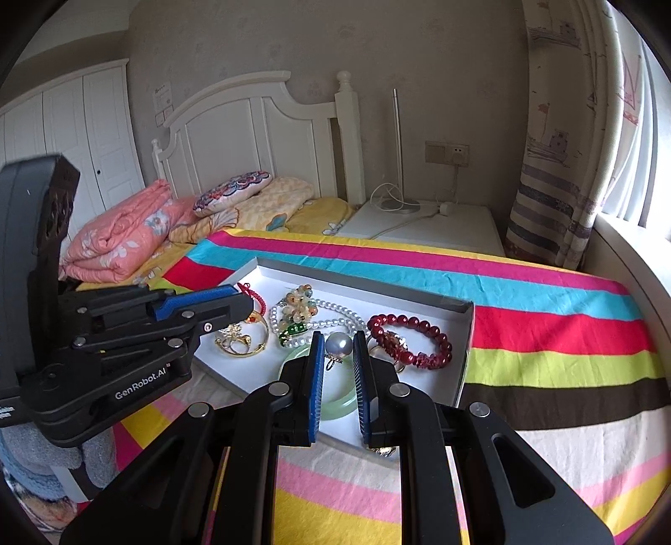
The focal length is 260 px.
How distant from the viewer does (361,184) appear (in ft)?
3.38

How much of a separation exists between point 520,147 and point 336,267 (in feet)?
2.95

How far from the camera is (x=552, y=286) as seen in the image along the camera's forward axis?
27.0cm

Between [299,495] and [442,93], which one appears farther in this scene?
[442,93]

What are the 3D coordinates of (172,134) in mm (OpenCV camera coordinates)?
(-1069, -927, 1243)

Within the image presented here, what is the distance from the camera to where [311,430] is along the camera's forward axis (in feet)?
0.22

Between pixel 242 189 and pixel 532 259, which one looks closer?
pixel 532 259

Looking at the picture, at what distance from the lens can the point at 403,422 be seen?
6.6 cm

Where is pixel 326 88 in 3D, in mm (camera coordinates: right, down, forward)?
(-45, -789, 871)

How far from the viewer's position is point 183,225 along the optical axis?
100.5 cm

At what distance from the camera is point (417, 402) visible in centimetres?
7.0

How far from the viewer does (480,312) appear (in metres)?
0.26

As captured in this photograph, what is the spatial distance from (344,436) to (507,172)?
40.78 inches

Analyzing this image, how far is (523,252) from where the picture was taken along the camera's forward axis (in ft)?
1.98

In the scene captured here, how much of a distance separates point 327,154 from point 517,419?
1084mm

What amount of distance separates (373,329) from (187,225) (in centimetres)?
110.5

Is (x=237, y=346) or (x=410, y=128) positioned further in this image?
(x=410, y=128)

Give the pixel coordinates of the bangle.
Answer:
(339, 409)
